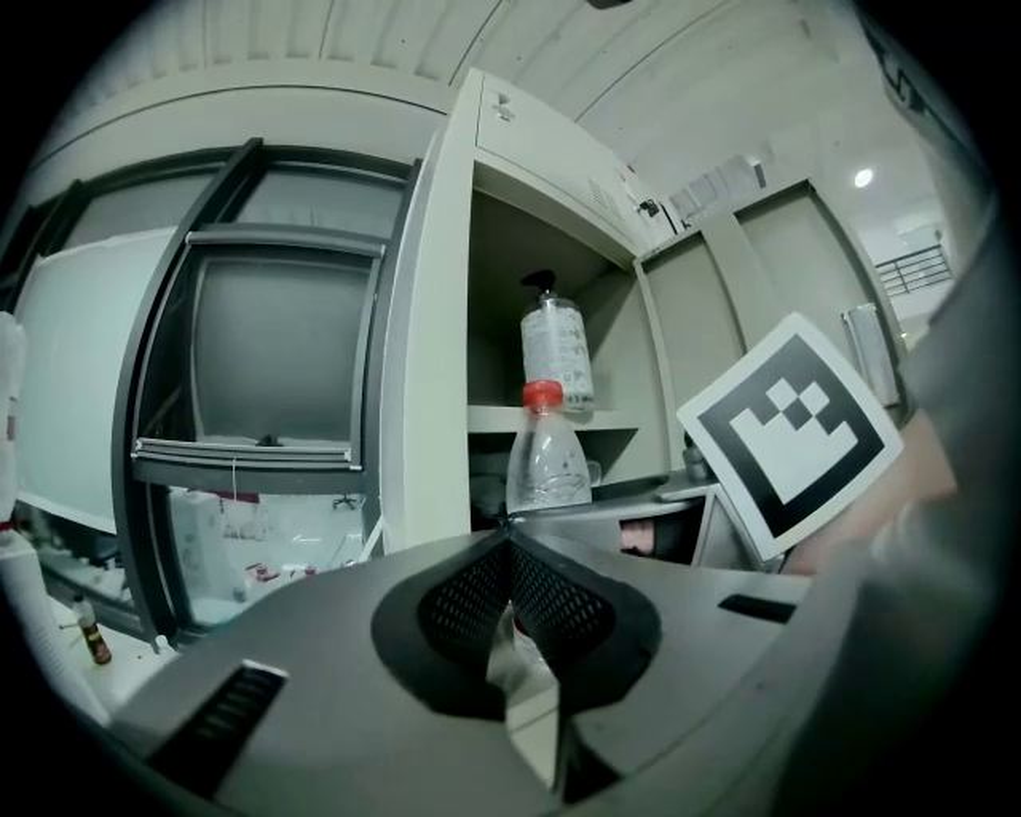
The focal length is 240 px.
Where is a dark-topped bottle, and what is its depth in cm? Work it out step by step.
Position in the image: (557, 350)
Edge pixels: (522, 345), (585, 337)
Size in the image = √((585 − 522)² + (345 − 337)²) = 64 px
True size ≈ 6.5 cm
Distance from the camera = focal length × true size / size in the image = 240 × 6.5 / 64 = 24.4 cm
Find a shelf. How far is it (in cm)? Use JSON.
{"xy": [493, 420], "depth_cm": 18.5}
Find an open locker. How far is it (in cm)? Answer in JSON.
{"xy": [428, 321], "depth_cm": 11.2}
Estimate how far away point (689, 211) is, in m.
2.98
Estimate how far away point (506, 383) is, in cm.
60.8
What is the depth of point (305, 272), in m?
0.69
